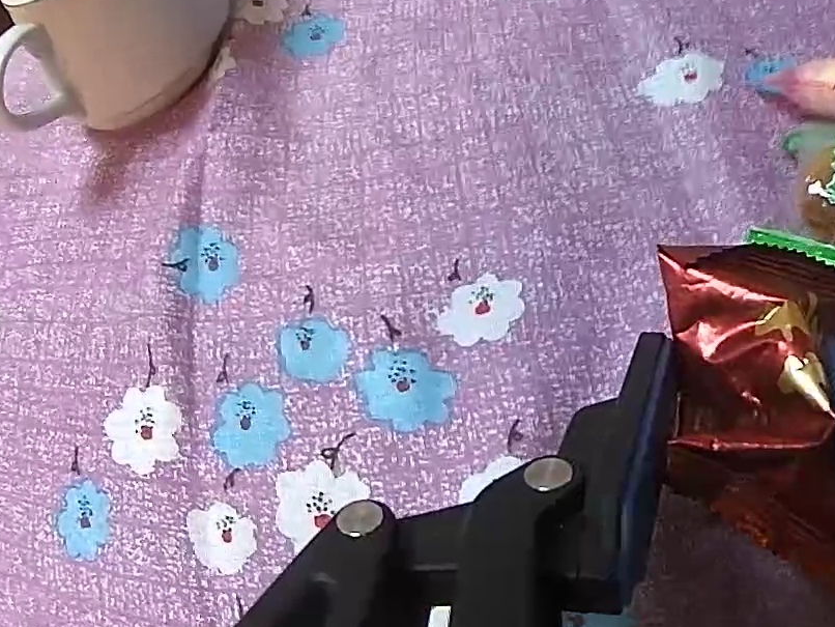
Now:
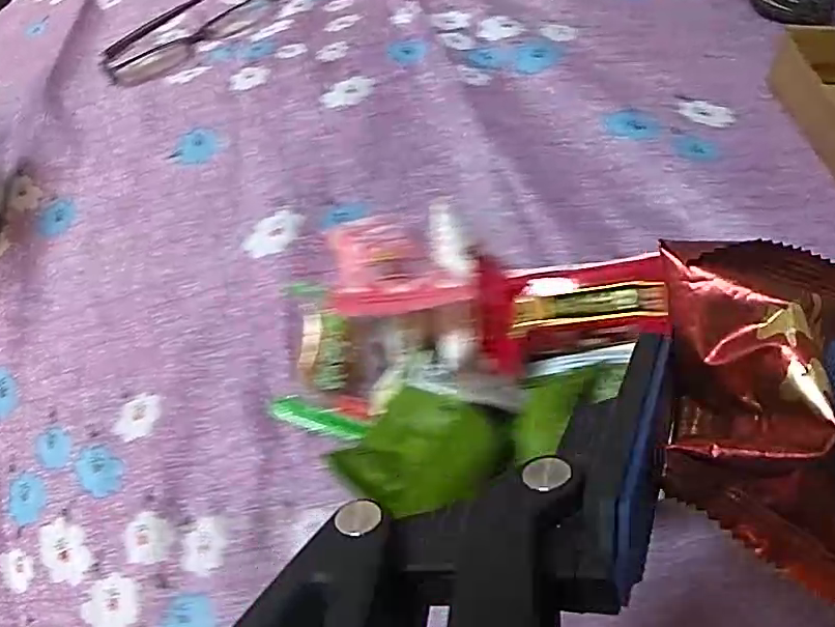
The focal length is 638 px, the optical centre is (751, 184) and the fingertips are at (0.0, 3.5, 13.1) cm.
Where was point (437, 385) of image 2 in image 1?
out of view
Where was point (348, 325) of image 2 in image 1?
out of view
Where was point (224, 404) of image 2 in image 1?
[640, 297]
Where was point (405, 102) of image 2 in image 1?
out of view
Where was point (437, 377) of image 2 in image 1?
out of view
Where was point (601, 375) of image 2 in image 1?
out of view
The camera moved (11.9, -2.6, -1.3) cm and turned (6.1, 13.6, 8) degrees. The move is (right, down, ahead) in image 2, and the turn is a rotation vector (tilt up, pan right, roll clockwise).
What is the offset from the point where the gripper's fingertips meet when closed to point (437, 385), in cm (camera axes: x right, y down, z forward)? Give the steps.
Same point in image 1: out of view, so can't triangulate
Depth ≈ 15.7 cm
Right of the camera ≈ -8.8 cm
Down from the camera ≈ 5.6 cm
Offset = (right, down, depth) - fingertips = (-8.8, 5.6, 15.7) - (0.0, 3.5, 13.1) = (-8.8, 2.1, 2.6) cm
Would closing now pinch that exact spot? no
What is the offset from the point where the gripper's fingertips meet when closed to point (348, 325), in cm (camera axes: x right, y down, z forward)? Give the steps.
Same point in image 1: out of view, so can't triangulate
Depth ≈ 16.6 cm
Right of the camera ≈ -12.5 cm
Down from the camera ≈ 4.4 cm
Offset = (right, down, depth) - fingertips = (-12.5, 4.4, 16.6) - (0.0, 3.5, 13.1) = (-12.5, 0.9, 3.5) cm
Would closing now pinch that exact spot? no
